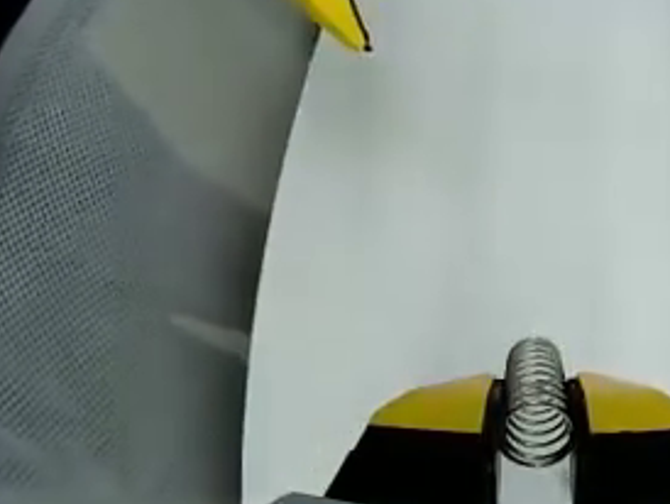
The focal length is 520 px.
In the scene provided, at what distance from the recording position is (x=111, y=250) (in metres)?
0.315

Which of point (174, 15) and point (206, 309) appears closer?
point (174, 15)

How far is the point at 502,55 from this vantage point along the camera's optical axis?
298 millimetres

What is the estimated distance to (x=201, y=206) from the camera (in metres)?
0.368

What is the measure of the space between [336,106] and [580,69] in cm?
15.9

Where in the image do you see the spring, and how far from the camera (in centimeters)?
[536, 402], 11.1 centimeters

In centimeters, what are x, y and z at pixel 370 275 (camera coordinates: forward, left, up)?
(28.4, -1.9, -1.3)

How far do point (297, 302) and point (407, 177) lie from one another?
96mm

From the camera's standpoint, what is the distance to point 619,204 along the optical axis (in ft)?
0.799

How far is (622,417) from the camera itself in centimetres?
8.3

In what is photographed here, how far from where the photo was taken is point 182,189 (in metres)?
0.356

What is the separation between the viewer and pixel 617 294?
23.2 centimetres

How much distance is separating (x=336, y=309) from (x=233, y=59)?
0.194m

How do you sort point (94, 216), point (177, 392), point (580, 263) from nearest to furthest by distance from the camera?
point (580, 263), point (94, 216), point (177, 392)

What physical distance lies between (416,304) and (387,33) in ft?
0.620

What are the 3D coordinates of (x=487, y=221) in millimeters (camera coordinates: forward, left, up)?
(269, -82, 16)

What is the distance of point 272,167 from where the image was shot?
0.394m

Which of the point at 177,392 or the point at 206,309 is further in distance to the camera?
the point at 206,309
